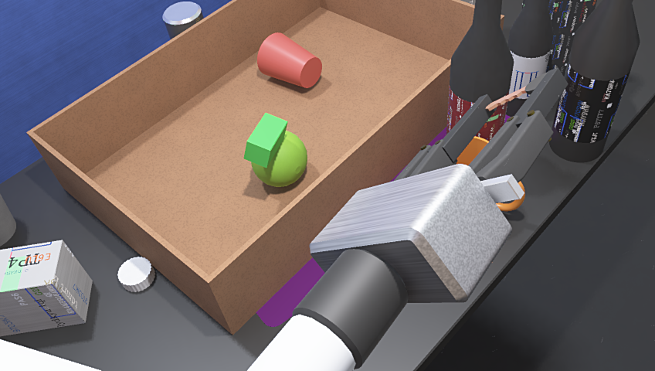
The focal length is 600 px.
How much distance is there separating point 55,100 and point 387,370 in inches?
32.76

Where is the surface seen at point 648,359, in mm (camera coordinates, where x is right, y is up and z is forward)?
(736, -398, 1380)

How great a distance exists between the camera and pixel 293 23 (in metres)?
1.16

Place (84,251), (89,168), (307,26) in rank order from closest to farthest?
1. (84,251)
2. (89,168)
3. (307,26)

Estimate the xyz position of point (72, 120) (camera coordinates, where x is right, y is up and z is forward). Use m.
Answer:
(-0.376, 0.096, 0.889)

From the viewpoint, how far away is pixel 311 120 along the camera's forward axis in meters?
0.98

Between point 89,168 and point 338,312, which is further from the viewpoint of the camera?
point 89,168

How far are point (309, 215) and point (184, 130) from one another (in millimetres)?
351

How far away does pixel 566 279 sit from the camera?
1.54 m

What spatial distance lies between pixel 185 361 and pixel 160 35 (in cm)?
76.2

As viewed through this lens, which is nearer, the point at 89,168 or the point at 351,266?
the point at 351,266

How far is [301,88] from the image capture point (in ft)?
3.39

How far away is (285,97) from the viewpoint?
1.02 metres

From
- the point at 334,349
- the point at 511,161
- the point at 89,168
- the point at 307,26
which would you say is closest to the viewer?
the point at 334,349

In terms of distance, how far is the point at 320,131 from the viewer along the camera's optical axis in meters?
0.96

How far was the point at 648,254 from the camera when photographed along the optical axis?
1.56 meters

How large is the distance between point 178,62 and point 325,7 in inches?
13.56

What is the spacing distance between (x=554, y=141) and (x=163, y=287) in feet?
1.92

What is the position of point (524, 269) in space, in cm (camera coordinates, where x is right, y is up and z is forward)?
(51.3, -21.9, 156.8)

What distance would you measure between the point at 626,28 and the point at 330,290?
589 millimetres

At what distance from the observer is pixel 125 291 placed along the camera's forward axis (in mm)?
800

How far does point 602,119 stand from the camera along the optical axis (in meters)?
0.80
